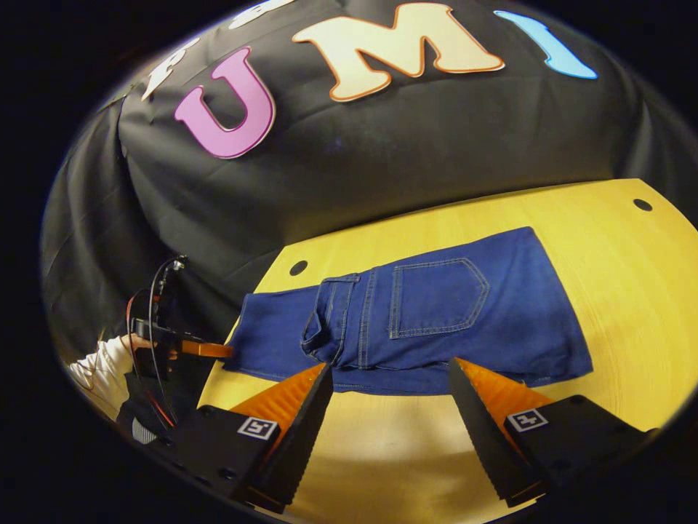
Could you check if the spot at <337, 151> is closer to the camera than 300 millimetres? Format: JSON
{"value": false}
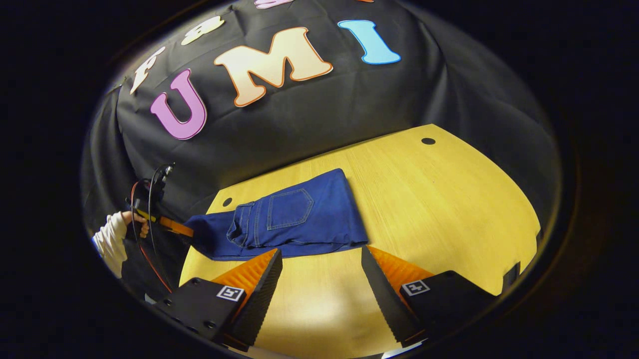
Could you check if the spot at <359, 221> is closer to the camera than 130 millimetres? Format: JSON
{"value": false}
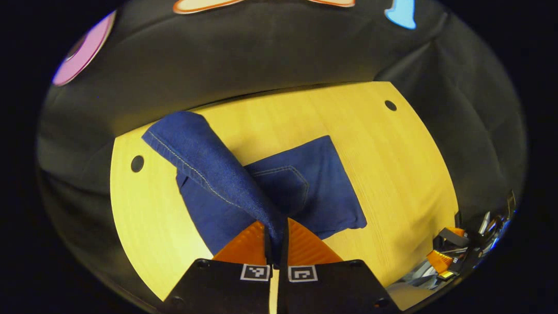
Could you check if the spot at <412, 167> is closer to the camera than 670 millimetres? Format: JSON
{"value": true}
